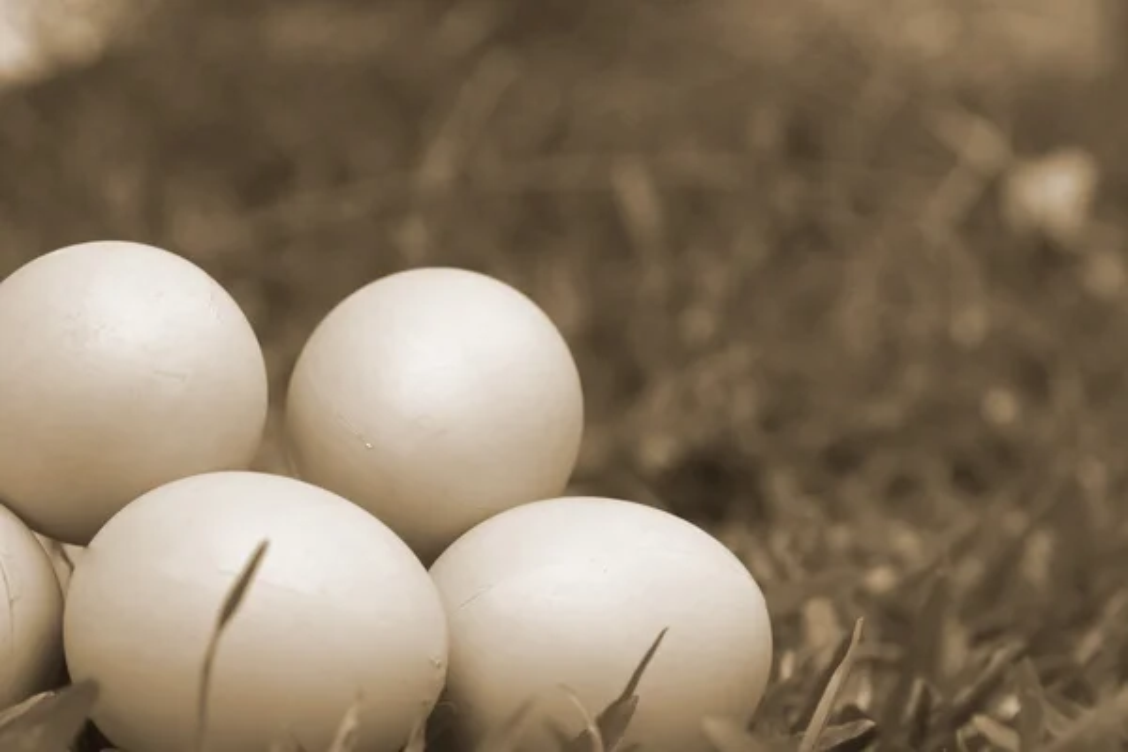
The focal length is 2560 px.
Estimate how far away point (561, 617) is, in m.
0.364
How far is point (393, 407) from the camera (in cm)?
38.8
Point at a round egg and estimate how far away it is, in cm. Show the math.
Position in the image: (437, 403)
Endpoints: (286, 407), (579, 403)
Size in pixels = sqrt((579 - 286)**2 + (407 - 403)**2) = 293 px
True size ~ 4.5 cm
Depth = focal length * true size / size in pixels = 2560 * 4.5 / 293 = 39.3 cm
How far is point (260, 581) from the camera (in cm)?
34.7
